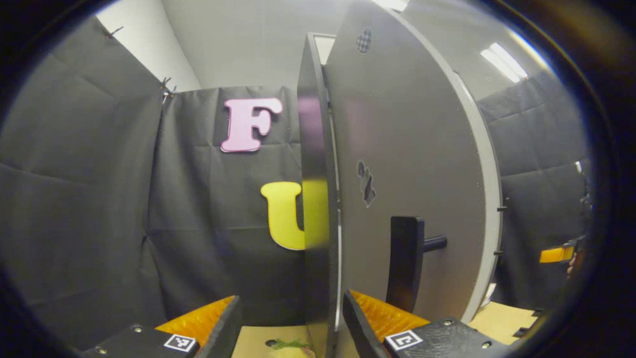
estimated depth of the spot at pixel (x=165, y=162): 73 cm
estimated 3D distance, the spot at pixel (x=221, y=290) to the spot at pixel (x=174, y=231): 36 cm
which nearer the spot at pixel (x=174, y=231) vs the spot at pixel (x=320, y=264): the spot at pixel (x=320, y=264)
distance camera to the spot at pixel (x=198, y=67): 167 cm
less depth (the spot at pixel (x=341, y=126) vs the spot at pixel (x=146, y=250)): the spot at pixel (x=341, y=126)
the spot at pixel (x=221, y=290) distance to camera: 66 cm
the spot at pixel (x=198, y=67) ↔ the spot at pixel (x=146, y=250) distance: 221 cm
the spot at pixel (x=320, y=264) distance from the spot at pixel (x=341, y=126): 30 cm
